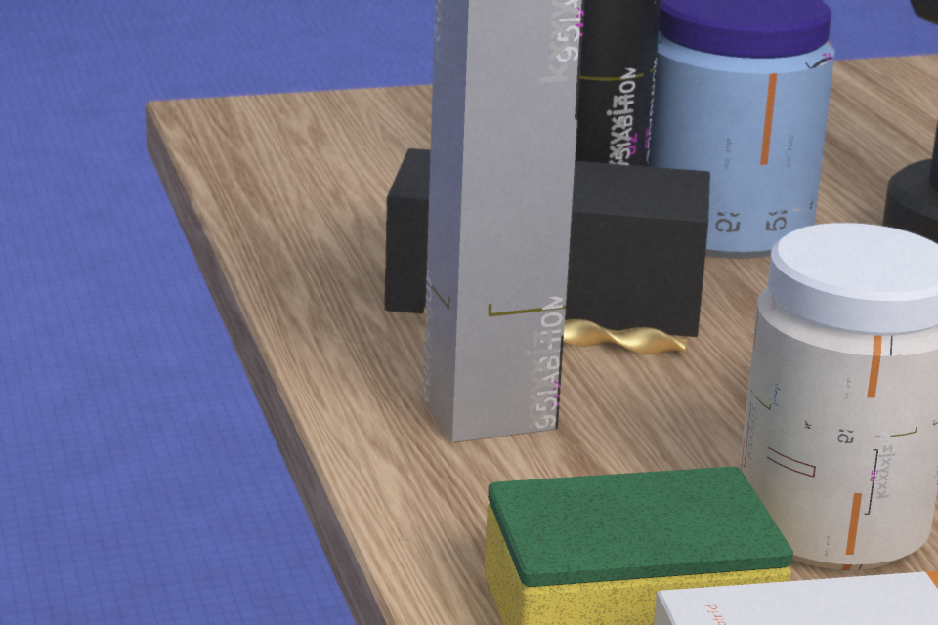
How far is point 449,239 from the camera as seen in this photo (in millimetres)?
715

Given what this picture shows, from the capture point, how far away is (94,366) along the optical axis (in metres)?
2.317

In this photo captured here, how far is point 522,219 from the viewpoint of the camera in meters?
0.709

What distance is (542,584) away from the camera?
0.596 meters

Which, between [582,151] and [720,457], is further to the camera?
[582,151]

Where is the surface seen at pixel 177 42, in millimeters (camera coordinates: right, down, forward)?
(-512, -474, 3477)

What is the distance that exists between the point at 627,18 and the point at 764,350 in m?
0.246

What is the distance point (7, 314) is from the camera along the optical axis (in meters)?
2.437

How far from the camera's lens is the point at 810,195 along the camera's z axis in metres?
0.910

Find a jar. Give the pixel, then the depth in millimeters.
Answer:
[745,112], 874 millimeters

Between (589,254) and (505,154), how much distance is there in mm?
134

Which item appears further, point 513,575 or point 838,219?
point 838,219

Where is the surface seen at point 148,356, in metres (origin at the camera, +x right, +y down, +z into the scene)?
(-0.380, 0.053, 2.346)

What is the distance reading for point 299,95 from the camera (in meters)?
1.099

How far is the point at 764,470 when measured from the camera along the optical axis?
0.664 meters

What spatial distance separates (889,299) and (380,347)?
0.254 metres

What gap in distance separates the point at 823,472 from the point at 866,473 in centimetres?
1.4

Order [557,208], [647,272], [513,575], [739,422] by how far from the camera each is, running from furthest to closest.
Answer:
1. [647,272]
2. [739,422]
3. [557,208]
4. [513,575]
